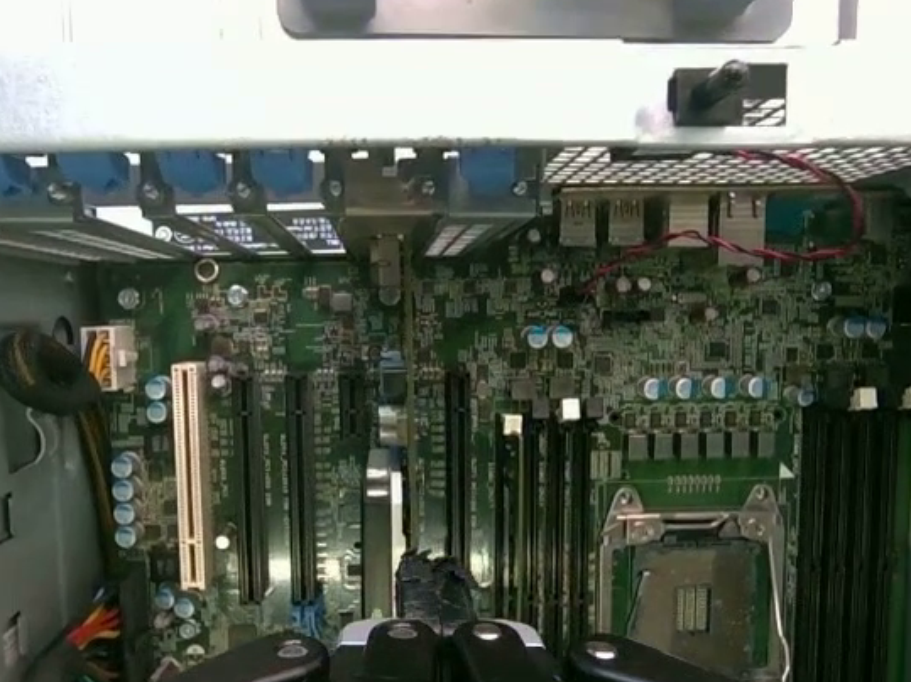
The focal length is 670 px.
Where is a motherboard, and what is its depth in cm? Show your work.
Location: (507, 412)
Edges: (114, 476), (816, 451)
Size in the image = √((816 − 114)² + (476 − 451)²) = 702 px
True size ≈ 27.5 cm
Distance from the camera = focal length × true size / size in the image = 670 × 27.5 / 702 = 26.2 cm
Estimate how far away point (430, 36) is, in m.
0.265
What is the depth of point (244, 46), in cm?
10.4
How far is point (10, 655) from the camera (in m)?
0.203
